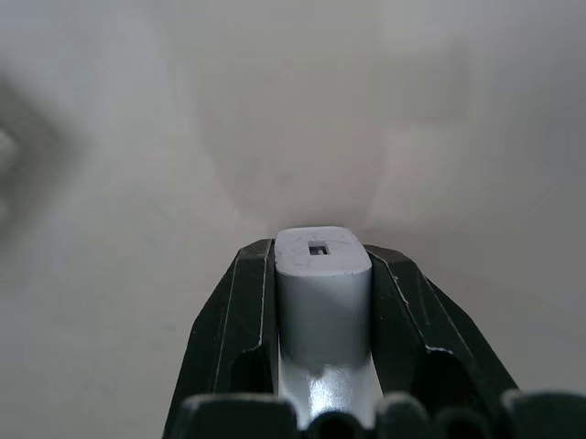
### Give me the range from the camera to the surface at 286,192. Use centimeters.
11.0 cm from the camera.

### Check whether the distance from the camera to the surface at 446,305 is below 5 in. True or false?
True

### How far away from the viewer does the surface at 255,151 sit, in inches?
That's 4.2 in.

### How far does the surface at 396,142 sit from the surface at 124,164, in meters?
About 0.081 m.

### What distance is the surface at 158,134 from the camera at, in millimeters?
It's 106 mm away.

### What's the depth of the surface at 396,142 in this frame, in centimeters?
Around 10.5 cm.

